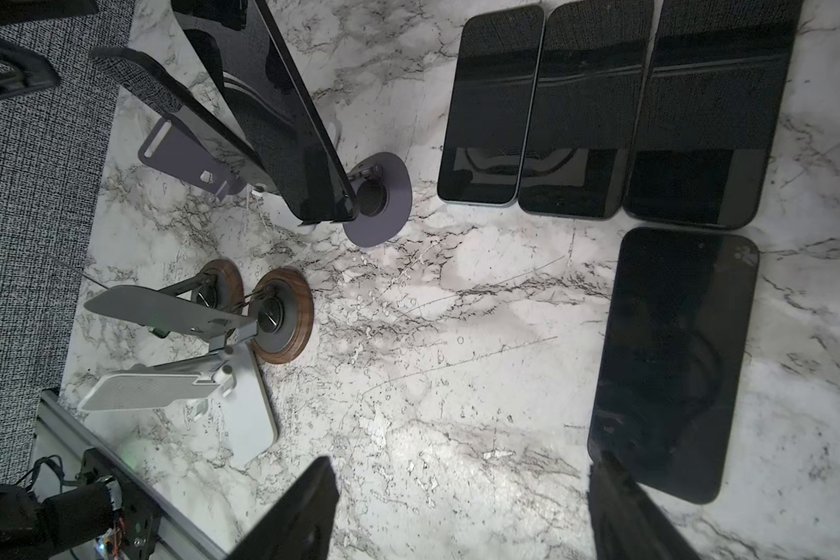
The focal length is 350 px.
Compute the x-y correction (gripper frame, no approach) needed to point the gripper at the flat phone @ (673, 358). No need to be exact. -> 14 cm to the right; 5 cm down
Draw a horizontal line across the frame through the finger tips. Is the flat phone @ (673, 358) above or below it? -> above
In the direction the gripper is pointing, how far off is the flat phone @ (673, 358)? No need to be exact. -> about 11 cm
